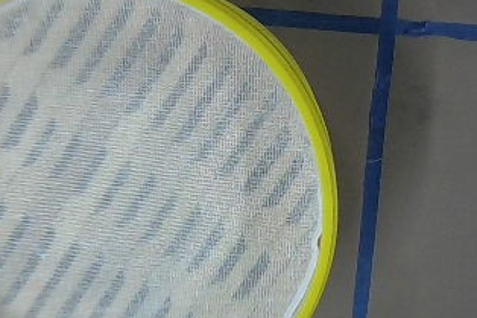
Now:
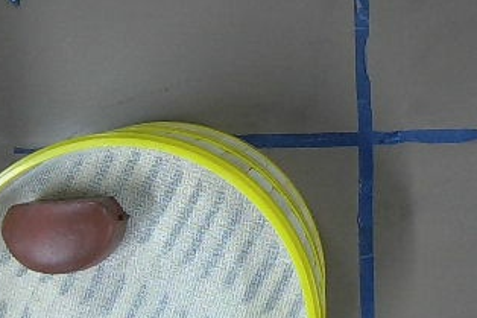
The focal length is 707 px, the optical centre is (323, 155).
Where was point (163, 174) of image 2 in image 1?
[160, 31]
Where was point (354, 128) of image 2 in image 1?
[376, 13]
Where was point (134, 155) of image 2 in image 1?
[127, 5]
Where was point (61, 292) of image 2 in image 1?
[26, 162]
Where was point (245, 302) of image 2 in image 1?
[245, 193]
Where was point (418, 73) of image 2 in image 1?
out of view
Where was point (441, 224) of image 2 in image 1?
[461, 132]
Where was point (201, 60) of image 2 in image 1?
out of view
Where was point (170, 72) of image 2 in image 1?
out of view
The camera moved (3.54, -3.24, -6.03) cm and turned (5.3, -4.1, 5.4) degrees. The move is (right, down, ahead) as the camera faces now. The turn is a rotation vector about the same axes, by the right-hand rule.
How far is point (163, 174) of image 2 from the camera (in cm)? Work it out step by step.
Same point in image 1: (160, 31)
Lens distortion: small
With the camera's turn undone = (160, 31) rotated by (-5.3, 4.1, -5.4) degrees = (206, 112)
Shift in y = 112 - 174 = -62 px
Pixels from centre = 112 - 155 = -43 px
Depth = (focal length · move down - pixels from centre · move ahead) / shift = (707 · (-3.24) - (-43) · (-6.03)) / (-62) = (-2290.68 - 259.29) / (-62) = -2549.97 / (-62) = 41.1 cm
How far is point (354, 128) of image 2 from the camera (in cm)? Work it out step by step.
Same point in image 1: (376, 13)
Lens distortion: small
With the camera's turn undone = (376, 13) rotated by (-5.3, 4.1, -5.4) degrees = (416, 72)
Shift in x = 416 - 354 = 62 px
Pixels from centre = 416 - 323 = 93 px
Depth = (focal length · move right - pixels from centre · move ahead) / shift = (707 · 3.54 - 93 · (-6.03)) / 62 = (2502.78 - (-560.79)) / 62 = 3063.57 / 62 = 49.4 cm
